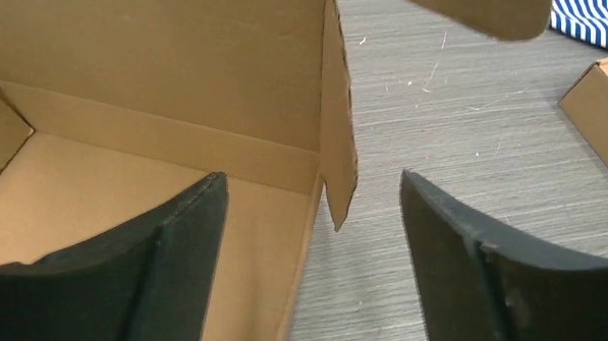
Which is nearer to the fingers' tips: the cardboard at (605, 104) or the box at (144, 45)? Answer in a sentence. -> Of the two candidates, the cardboard at (605, 104) and the box at (144, 45), the one nearest the TCP is the box.
